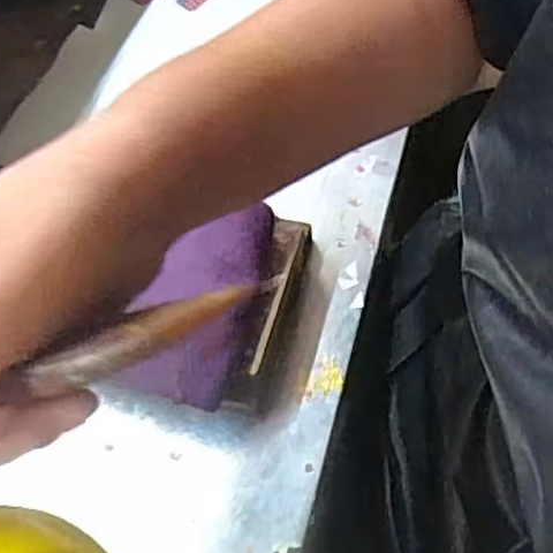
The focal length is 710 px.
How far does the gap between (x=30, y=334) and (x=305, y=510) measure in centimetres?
23.1

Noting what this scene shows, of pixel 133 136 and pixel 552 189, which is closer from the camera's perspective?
pixel 133 136

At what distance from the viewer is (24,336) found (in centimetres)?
20.3

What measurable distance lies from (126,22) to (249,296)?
29.5 centimetres

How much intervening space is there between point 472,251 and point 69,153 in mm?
183

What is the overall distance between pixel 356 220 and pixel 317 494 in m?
0.166

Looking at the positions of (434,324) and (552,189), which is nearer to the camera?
(552,189)

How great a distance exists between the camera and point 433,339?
0.406 m

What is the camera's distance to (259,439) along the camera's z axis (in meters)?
0.413

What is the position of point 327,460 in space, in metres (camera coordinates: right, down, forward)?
(0.030, 0.098, 0.406)

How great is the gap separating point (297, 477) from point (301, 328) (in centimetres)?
8.4

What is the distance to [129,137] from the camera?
222mm

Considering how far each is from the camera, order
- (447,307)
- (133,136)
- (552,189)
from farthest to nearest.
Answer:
(447,307) → (552,189) → (133,136)

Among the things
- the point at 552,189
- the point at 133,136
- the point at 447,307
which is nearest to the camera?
the point at 133,136

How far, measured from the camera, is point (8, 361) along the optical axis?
202 millimetres

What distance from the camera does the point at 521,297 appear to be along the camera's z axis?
283mm

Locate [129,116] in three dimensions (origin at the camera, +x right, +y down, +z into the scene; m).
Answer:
(-0.046, -0.051, 0.228)

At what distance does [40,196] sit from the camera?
20.7 centimetres

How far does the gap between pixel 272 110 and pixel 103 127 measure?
70 mm

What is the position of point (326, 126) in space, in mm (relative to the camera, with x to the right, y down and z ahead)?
(21, -64, 298)

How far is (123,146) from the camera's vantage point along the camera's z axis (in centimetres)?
22.0

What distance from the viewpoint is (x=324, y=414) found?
0.412m
